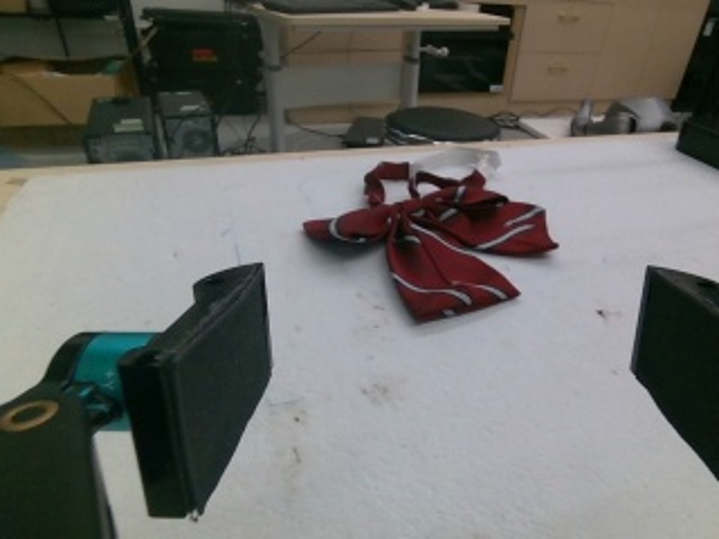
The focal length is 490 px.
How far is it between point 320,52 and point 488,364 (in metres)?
2.415

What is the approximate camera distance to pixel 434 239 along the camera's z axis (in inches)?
11.00

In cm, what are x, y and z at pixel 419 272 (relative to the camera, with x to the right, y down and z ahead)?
(3.2, 0.2, 26.0)

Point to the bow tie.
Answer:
(434, 232)

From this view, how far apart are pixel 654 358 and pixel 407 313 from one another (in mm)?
156

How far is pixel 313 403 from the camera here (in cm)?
19.5

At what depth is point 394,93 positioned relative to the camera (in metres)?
2.000

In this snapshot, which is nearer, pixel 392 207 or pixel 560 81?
pixel 392 207

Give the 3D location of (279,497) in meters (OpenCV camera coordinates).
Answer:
(-0.026, 0.075, 0.162)

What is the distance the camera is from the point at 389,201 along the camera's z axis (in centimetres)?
35.1

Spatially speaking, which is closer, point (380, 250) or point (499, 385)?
point (499, 385)

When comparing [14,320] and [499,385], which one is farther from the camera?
[14,320]

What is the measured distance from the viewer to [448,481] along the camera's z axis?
16.5 cm

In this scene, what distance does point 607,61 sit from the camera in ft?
9.353

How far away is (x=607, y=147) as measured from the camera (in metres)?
0.471

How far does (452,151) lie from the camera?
0.411 meters

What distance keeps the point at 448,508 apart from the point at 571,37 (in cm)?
316.7

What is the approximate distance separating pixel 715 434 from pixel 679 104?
153.59 inches
